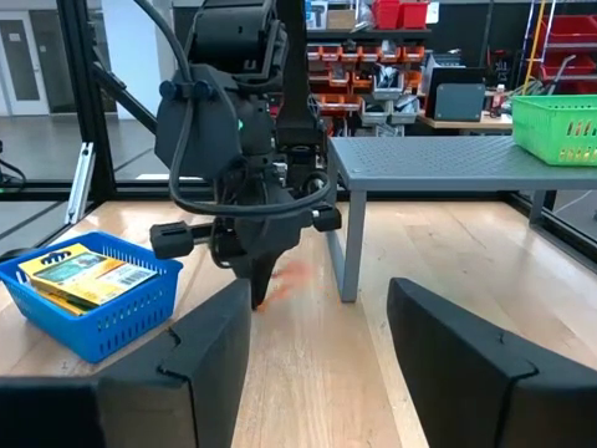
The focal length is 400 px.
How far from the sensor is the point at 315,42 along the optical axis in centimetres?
214.8

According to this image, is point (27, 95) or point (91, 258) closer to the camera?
point (91, 258)

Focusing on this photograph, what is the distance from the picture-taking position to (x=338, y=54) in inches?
83.90

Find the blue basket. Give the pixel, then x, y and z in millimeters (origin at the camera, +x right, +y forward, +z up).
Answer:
[121, 322], at (-153, 337, -85)

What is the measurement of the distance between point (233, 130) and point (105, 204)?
54.0 cm

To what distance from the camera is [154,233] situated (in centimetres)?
34.9

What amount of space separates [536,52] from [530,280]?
398.3 cm

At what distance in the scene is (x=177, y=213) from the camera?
2.192 feet

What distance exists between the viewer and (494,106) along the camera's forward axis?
7.805 feet

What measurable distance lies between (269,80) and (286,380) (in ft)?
0.775

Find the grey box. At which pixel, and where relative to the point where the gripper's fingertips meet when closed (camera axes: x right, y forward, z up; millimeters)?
(439, 167), offset (132, 290, 74)

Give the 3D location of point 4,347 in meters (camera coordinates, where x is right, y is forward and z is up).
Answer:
(-0.264, 0.344, -0.111)

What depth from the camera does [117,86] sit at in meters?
0.652

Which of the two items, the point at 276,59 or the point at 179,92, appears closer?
the point at 179,92

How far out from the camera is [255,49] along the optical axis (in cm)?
31.1

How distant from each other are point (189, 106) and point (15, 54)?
200.96 inches

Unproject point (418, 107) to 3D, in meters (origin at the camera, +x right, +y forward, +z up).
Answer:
(0.644, 2.203, 0.628)

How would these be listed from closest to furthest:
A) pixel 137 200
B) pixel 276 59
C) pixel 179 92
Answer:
pixel 179 92 < pixel 276 59 < pixel 137 200

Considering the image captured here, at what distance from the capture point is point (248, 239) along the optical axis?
1.049ft
